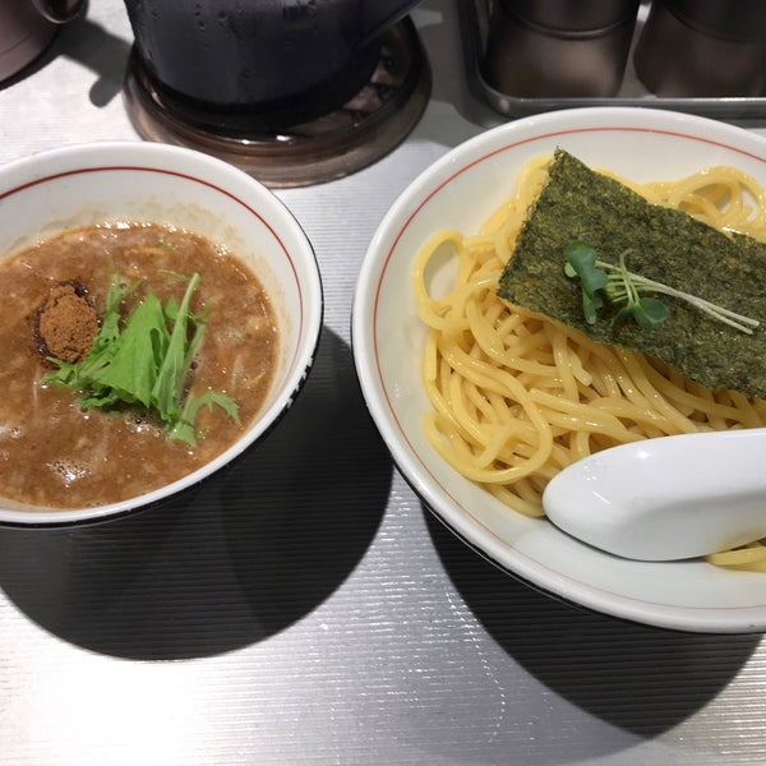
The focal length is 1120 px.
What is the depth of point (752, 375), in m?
0.417
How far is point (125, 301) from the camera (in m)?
0.452
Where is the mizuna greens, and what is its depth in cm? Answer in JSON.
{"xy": [146, 363], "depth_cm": 42.0}
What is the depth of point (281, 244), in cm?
43.0
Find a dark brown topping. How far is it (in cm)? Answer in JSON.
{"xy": [67, 322], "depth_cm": 43.4}
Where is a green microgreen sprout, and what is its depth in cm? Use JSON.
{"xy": [631, 291], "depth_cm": 41.3}
